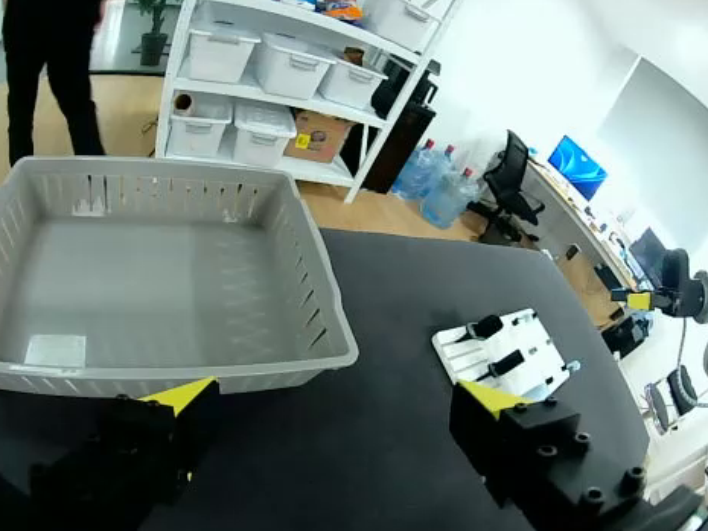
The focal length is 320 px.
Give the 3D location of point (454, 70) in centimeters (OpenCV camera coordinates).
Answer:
(73.8, -138.8, 191.2)

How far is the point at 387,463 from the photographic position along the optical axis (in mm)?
260

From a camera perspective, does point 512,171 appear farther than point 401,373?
Yes

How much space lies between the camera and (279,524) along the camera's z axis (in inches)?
7.28

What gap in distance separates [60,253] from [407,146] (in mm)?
2021

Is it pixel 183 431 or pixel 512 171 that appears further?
pixel 512 171

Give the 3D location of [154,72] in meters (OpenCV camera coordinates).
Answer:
(-1.829, -1.823, 2.161)

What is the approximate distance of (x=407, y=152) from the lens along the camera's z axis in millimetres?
2027

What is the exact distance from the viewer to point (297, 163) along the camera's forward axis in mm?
1782

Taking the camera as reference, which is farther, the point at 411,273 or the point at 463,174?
the point at 463,174

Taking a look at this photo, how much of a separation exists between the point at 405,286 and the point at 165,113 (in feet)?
4.427

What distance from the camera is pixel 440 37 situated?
4.122ft

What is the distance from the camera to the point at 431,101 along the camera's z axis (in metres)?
1.913

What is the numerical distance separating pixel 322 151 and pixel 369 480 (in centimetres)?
180.2

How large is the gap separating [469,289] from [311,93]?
1236mm

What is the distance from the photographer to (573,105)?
2377 millimetres

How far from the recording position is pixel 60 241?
0.799 feet

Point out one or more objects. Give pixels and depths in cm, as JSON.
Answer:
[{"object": "board", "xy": [512, 353], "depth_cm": 39.1}, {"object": "grey box", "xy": [136, 359], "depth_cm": 22.6}]
